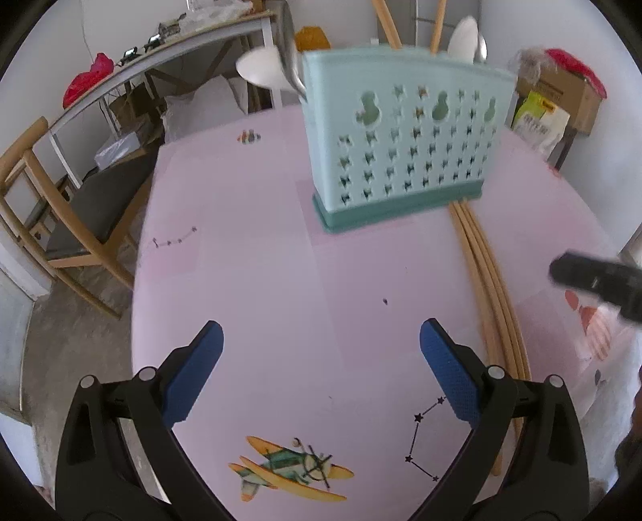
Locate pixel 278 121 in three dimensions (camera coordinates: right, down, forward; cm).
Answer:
(-7.6, -23.1, 37.6)

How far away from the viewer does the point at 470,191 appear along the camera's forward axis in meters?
0.220

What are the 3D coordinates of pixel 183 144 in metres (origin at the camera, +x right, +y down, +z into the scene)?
(-0.261, -0.207, 0.374)

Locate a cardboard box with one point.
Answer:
(562, 92)

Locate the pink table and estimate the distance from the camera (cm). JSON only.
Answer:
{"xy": [260, 280], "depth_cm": 18.6}

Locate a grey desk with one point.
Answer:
(160, 59)

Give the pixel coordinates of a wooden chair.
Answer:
(68, 224)

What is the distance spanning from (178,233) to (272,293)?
132 millimetres

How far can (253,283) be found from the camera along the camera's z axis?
0.185 meters

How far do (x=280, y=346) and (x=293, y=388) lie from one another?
0.097 feet

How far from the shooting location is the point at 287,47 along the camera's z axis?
0.107 m

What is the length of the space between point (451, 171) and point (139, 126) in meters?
1.372

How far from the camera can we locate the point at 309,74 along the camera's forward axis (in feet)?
0.365

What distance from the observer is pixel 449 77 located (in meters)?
0.119

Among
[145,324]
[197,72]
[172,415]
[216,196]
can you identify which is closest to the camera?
[172,415]

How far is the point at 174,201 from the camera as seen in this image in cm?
26.0

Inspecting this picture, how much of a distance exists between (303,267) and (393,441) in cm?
14.1

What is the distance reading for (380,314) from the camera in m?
0.163

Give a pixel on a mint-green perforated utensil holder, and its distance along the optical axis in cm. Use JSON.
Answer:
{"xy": [405, 148], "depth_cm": 16.2}

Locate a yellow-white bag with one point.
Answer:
(538, 120)

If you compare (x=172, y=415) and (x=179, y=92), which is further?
(x=179, y=92)

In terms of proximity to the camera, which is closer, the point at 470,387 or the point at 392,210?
the point at 470,387

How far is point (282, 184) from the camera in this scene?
10.13 inches
